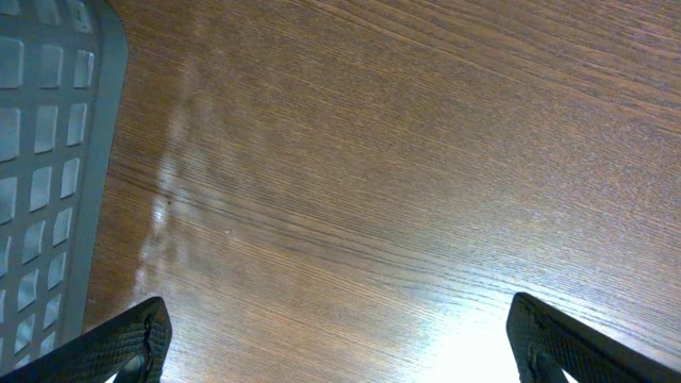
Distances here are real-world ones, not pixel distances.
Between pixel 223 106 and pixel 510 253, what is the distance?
23.6cm

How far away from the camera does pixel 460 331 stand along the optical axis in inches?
10.84

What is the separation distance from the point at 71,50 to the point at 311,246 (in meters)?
0.19

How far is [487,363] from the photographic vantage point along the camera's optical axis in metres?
0.28

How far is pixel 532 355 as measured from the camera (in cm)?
8.4

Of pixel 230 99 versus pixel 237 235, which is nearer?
pixel 230 99

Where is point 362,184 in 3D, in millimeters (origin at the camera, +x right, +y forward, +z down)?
(15, 254, -6)

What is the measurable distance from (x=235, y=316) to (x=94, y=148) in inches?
6.72

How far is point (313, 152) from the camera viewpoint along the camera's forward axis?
252mm

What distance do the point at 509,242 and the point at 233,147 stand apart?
215mm

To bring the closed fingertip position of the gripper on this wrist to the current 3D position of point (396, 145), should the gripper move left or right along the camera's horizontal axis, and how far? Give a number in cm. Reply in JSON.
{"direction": "right", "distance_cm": 3.9}

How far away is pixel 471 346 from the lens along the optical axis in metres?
0.28

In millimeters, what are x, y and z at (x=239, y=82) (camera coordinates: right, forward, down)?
(-72, 245, -78)

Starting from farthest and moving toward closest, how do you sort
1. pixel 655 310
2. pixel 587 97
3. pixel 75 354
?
pixel 655 310
pixel 587 97
pixel 75 354

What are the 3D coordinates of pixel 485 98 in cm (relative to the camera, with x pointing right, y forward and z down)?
(9.6, 22.9, -6.3)

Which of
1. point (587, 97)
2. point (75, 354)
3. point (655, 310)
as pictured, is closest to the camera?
point (75, 354)

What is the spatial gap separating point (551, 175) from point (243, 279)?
0.810 ft

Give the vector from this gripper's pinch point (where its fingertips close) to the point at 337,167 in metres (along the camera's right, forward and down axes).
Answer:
(-0.002, 0.157, -0.052)

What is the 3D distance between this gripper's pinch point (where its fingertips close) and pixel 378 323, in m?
0.20

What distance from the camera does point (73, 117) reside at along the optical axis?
0.674 feet

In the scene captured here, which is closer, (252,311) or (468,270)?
(468,270)

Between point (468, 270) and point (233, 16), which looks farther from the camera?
point (468, 270)

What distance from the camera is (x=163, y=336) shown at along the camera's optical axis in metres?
0.09

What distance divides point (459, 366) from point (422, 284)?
0.267ft

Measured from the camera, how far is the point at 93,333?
0.234 feet

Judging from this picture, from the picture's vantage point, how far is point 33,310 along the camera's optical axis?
0.23 m

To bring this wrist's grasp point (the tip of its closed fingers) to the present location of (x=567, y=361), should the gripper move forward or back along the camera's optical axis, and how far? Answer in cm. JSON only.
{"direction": "back", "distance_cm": 2.4}
